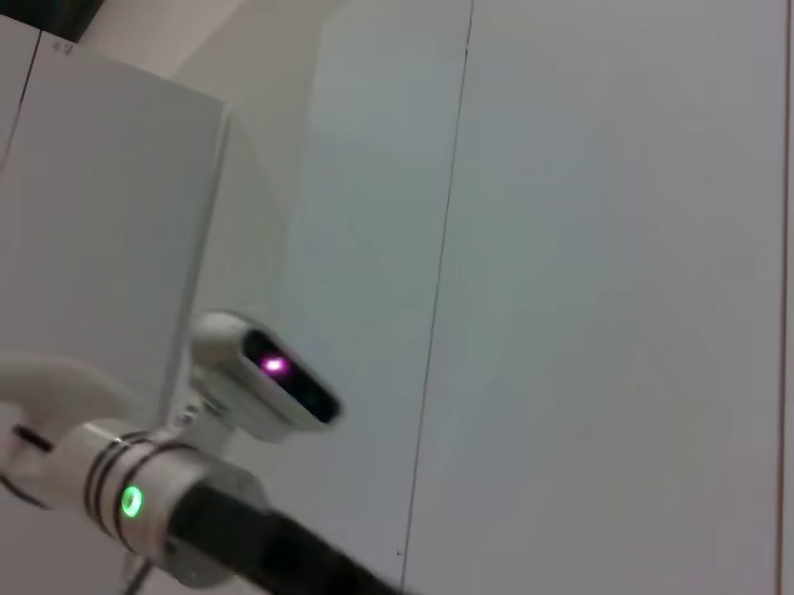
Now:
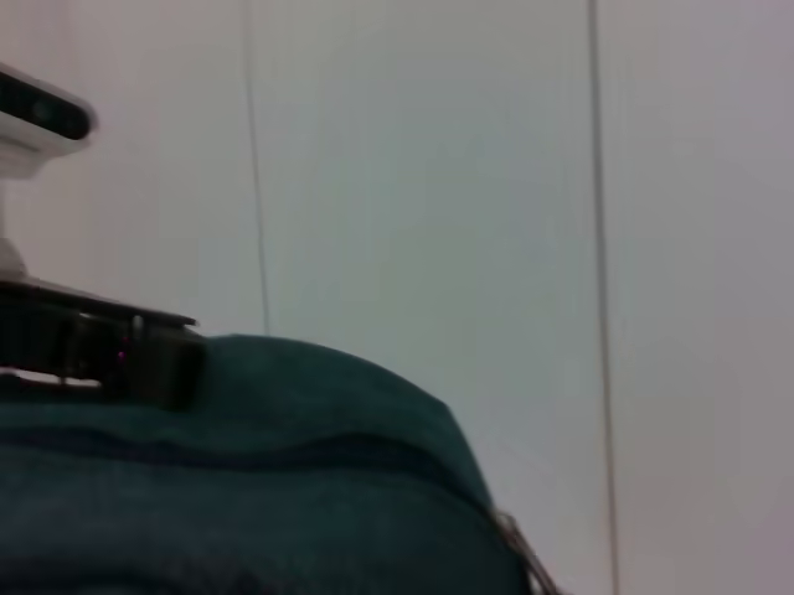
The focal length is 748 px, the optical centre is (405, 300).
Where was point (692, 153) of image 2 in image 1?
out of view
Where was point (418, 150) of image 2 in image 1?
[600, 422]
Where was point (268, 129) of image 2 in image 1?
[453, 372]
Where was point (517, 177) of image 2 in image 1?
[704, 470]
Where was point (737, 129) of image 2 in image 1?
out of view
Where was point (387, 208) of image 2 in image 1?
[561, 471]
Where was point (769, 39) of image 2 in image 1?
out of view
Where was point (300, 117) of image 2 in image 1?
[486, 367]
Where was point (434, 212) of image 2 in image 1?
[610, 485]
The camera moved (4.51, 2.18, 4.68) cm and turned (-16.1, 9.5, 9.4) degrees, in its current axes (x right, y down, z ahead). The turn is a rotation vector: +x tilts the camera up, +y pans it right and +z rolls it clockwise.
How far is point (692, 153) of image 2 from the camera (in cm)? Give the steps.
Match in image 1: out of view, so can't triangulate
Estimated depth ≈ 45.2 cm
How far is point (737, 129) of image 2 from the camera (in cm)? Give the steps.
Match in image 1: out of view, so can't triangulate
Estimated depth ≈ 43.5 cm
